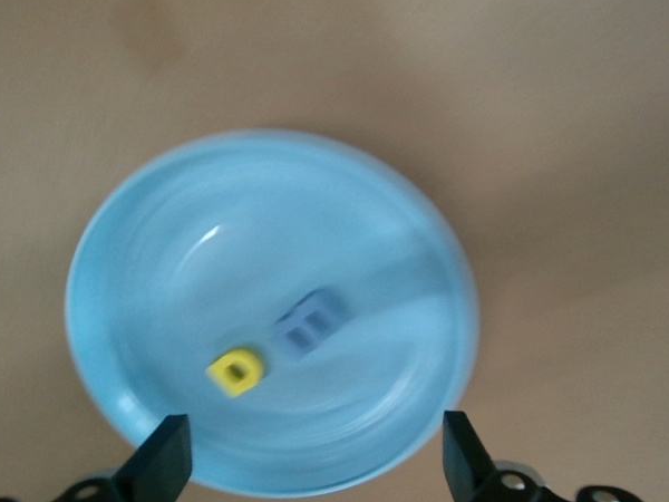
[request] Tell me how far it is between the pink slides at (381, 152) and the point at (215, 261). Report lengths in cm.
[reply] I don't see any pink slides in this image.
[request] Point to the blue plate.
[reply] (320, 199)
